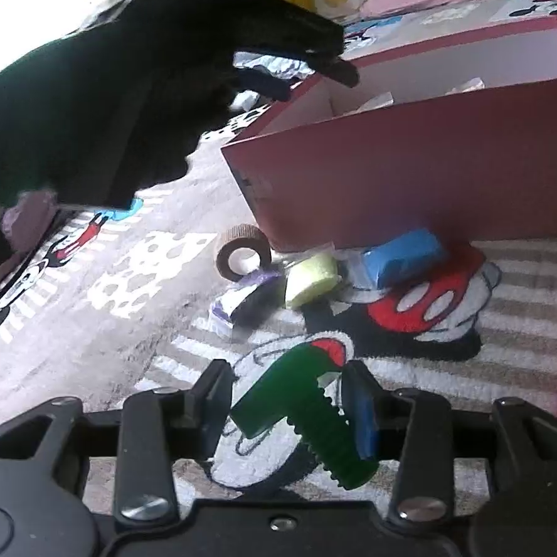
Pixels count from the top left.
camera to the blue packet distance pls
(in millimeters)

Looks like 302 mm.

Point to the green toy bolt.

[304, 411]

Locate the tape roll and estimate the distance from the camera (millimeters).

[243, 253], 396 mm

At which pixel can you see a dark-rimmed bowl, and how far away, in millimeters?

I can't see the dark-rimmed bowl here.

